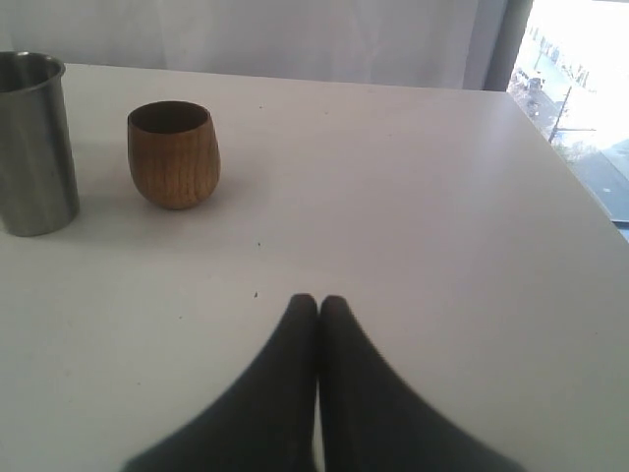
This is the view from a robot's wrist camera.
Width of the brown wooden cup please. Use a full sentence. To fit around the brown wooden cup, the fingers should spread 8.1 cm.
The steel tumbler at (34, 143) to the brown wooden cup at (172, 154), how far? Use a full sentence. Measured in 3D, the distance from the steel tumbler to the brown wooden cup is 10.1 cm.
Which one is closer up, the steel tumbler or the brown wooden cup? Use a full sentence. Measured from the camera, the closer of the steel tumbler and the brown wooden cup is the steel tumbler.
